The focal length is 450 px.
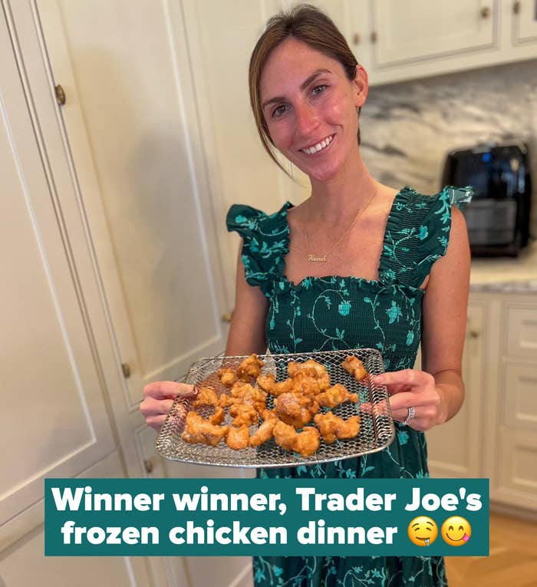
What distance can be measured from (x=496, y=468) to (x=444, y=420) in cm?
114

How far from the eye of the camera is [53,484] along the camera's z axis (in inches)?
34.7

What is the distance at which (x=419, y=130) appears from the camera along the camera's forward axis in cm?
192

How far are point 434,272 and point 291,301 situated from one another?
0.27 m

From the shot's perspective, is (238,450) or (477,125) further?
(477,125)

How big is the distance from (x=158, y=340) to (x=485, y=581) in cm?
135

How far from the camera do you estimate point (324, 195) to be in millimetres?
947

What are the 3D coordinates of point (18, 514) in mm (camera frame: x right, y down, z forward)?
(-465, 411, 836)

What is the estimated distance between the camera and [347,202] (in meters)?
0.94

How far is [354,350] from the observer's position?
77cm

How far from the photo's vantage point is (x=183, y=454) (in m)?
0.61

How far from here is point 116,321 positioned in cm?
102

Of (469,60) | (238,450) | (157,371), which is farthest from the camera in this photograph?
(469,60)

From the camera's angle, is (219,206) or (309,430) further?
(219,206)

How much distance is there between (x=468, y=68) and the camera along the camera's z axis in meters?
1.54

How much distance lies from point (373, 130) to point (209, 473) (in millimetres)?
1564

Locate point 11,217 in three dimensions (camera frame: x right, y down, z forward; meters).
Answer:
(-0.46, -0.14, 0.81)

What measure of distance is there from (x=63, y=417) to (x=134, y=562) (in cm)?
45

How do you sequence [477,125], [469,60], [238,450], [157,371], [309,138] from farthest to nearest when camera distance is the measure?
[477,125] > [469,60] > [157,371] > [309,138] > [238,450]

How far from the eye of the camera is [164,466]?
1.16m

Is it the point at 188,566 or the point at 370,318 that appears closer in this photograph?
the point at 370,318

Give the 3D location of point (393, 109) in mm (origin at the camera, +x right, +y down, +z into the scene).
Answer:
(541, -794, 1938)

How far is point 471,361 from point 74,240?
4.39ft
